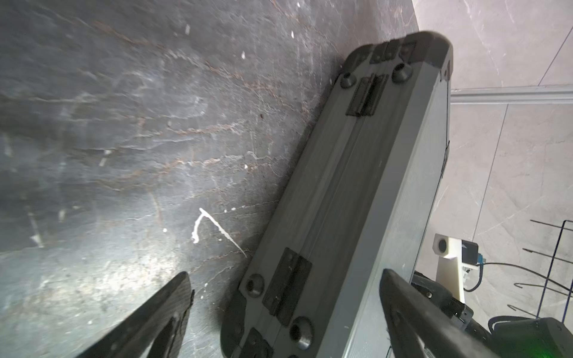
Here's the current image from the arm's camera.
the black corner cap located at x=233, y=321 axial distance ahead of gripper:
3 cm
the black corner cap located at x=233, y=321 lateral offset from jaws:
Left: 4 cm
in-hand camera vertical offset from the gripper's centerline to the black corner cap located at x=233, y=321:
Down: 9 cm
